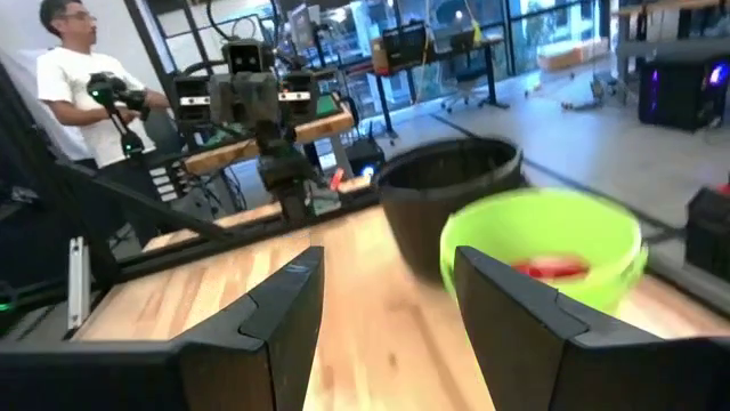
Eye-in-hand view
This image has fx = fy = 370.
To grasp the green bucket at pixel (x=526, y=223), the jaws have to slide right.
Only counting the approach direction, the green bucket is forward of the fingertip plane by 0.246 metres.
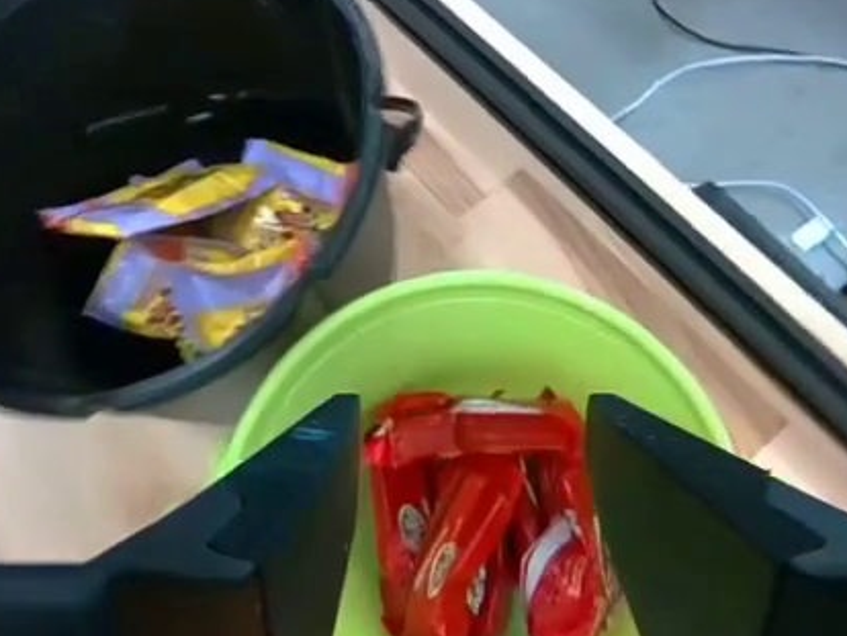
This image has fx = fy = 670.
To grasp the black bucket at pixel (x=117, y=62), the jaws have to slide left.
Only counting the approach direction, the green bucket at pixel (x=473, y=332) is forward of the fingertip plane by 0.117 metres.
